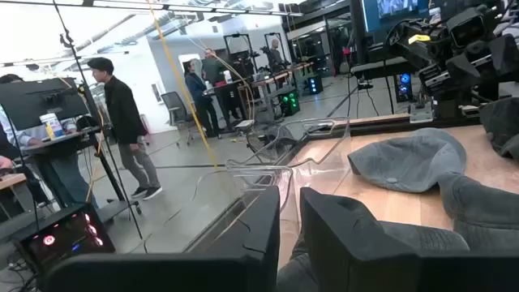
the hat at [401, 163] long side (cm) = 19
estimated depth of the hat at [401, 163] (cm) = 49
